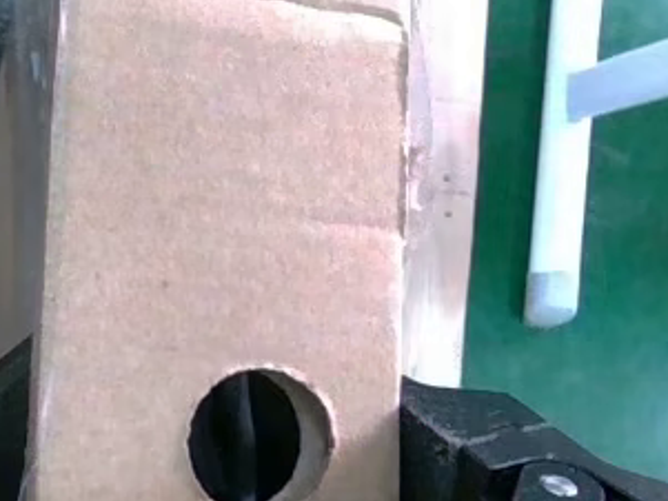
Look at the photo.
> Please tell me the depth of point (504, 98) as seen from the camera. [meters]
About 1.234 m.
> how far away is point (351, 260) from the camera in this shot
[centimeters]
About 13.7 cm.
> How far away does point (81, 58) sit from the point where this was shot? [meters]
About 0.127 m.
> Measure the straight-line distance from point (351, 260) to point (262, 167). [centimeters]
About 1.8 cm.
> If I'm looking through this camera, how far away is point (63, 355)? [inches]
About 4.7 in.
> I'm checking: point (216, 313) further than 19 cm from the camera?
No.
